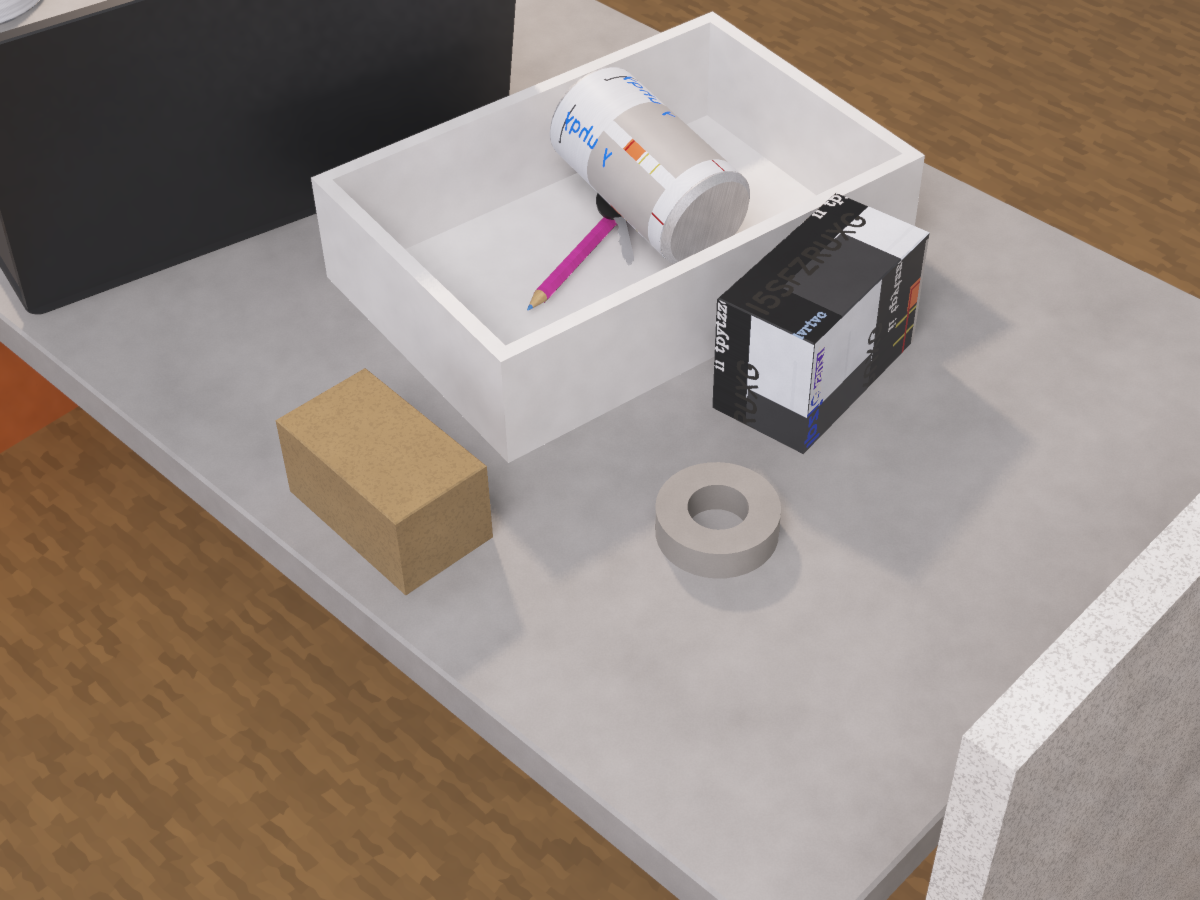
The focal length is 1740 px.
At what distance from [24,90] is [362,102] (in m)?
0.216

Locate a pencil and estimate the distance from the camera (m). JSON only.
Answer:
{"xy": [571, 262], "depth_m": 1.061}

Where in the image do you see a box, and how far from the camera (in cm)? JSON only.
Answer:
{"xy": [386, 479], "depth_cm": 87.4}

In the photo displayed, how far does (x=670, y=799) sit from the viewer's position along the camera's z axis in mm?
804

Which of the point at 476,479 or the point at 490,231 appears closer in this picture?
the point at 476,479

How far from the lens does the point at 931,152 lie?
273.8 cm

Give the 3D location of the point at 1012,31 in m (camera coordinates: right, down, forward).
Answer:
(0.705, -0.715, 2.980)

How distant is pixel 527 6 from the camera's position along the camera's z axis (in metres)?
1.292

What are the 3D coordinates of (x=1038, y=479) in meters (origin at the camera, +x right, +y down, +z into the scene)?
(0.237, 0.016, 0.944)

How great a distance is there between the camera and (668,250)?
1016mm

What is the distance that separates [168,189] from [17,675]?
3.847 feet

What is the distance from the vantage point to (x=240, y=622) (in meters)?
2.090

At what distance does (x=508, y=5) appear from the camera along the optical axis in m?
1.067

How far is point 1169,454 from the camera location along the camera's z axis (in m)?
0.956

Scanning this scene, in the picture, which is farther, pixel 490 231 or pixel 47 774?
pixel 47 774

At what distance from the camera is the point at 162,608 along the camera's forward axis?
2107 mm

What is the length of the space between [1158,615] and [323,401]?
1.561 feet

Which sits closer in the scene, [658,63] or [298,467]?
[298,467]

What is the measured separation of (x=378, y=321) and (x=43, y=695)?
116.7 cm
